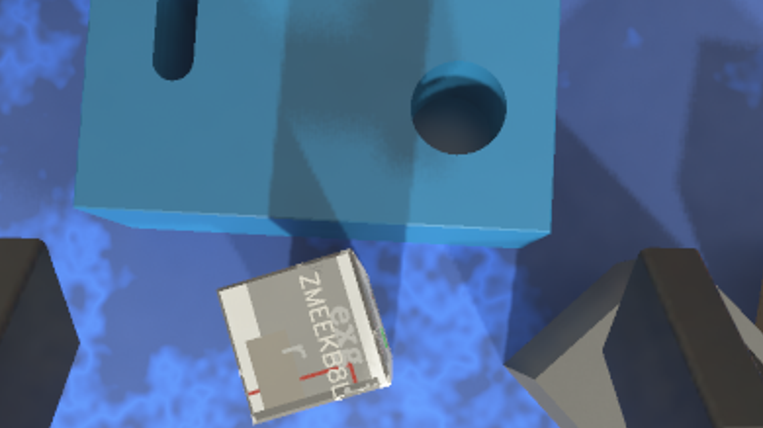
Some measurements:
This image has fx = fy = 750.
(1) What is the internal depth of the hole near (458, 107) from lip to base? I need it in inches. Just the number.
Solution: 1.3
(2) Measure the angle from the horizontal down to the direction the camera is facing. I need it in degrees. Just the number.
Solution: 82
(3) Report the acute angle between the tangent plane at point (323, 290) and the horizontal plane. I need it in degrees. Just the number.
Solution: 0
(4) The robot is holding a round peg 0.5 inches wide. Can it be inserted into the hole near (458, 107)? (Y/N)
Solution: Y.
